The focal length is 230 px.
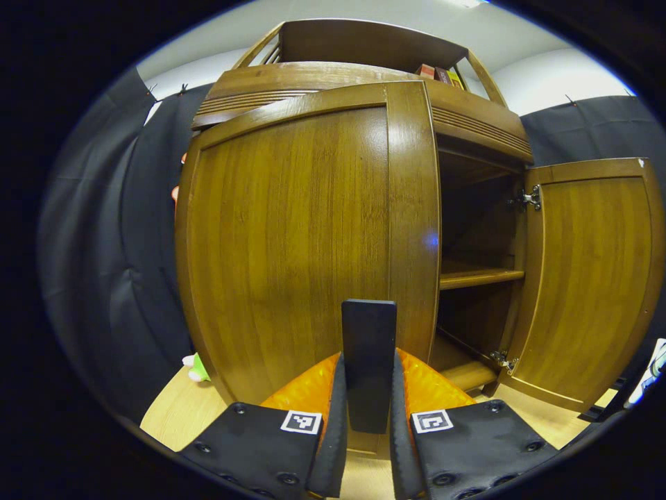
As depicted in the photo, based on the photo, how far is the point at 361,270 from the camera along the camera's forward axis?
0.163m

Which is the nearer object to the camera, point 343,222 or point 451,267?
point 343,222

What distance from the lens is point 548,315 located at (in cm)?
23.0

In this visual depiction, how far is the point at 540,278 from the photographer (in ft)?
0.836

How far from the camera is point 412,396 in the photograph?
77 mm

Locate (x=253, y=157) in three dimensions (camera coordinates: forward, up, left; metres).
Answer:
(0.183, 0.096, 0.077)

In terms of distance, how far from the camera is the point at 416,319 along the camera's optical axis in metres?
0.146

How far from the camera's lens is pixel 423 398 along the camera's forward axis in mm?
73

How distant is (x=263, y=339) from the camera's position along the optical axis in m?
0.197

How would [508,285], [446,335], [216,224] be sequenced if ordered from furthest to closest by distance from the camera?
[446,335]
[508,285]
[216,224]

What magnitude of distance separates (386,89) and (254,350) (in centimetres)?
30.9

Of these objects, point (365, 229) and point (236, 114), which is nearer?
point (365, 229)

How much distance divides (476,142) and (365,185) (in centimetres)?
24.2

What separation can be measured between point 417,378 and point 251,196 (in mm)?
199

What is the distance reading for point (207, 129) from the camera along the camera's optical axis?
20.6 cm

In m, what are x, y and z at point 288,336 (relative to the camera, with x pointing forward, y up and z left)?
(0.187, -0.089, 0.043)

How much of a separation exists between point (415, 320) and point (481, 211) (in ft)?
1.372

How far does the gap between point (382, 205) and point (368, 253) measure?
0.041 metres

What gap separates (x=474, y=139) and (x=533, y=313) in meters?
0.358

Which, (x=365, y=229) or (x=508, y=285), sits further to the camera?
(x=508, y=285)

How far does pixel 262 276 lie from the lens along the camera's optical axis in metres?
0.189

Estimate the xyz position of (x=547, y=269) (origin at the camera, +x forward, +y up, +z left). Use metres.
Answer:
(0.242, -0.037, -0.359)

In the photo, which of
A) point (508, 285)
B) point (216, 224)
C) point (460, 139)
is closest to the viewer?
point (216, 224)
